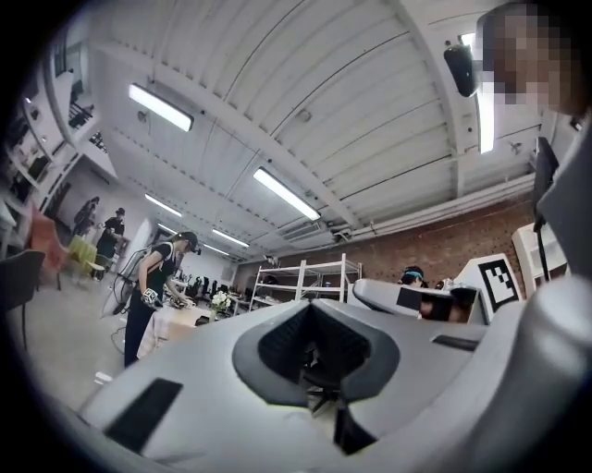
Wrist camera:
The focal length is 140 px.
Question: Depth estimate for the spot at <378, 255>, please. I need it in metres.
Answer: 2.357 metres.

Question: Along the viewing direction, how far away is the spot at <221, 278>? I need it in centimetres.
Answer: 445.3 centimetres.

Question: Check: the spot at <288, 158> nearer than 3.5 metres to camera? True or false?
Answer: True.

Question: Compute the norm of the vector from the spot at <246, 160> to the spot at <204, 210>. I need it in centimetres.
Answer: 233.6 centimetres.

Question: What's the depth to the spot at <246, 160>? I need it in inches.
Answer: 74.0 inches.

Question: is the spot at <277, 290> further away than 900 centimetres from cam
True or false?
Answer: False.

